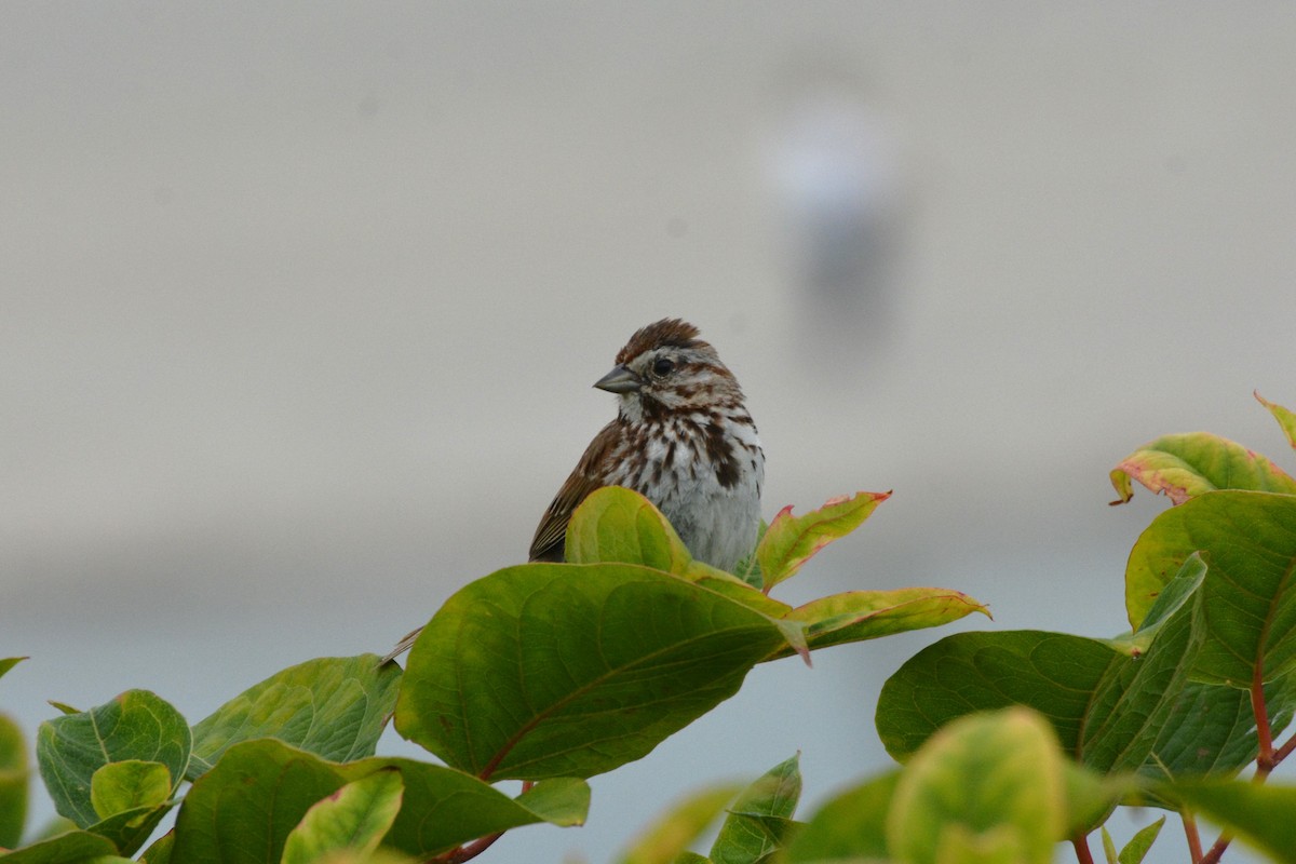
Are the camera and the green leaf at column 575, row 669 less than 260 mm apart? No.
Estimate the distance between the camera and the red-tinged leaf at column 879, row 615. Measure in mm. 547 mm.
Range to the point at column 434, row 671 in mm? 553 mm.
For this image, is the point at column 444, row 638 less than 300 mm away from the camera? No.
